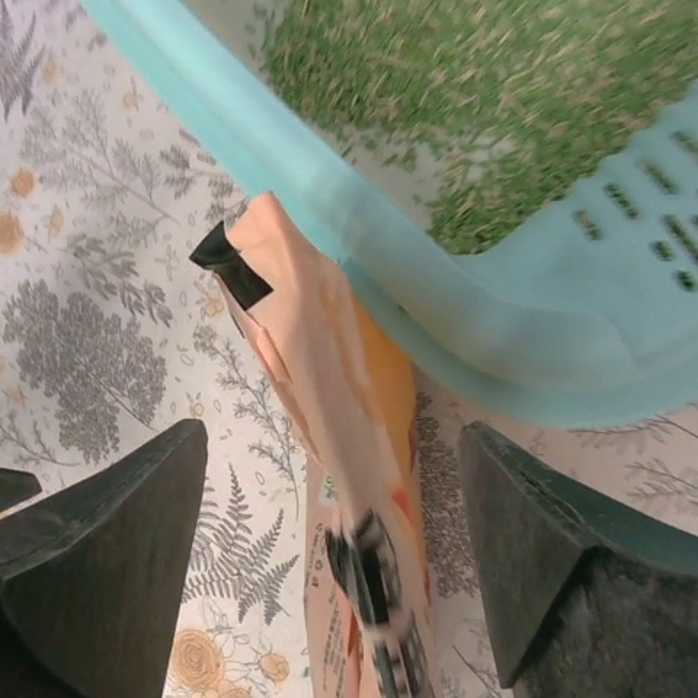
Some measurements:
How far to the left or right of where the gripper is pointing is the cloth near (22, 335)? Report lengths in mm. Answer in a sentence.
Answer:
Taken left-right from the claw, the cloth near (22, 335) is located 225 millimeters left.
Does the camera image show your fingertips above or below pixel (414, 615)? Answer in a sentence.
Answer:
The fingertips appear above pixel (414, 615) in the camera image.
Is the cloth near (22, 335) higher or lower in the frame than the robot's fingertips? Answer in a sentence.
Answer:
The cloth near (22, 335) is higher in the frame.
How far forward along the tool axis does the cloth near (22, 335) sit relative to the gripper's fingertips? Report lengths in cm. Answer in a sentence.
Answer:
The approach depth from the fingertips to the cloth near (22, 335) is about 22.0 centimeters.
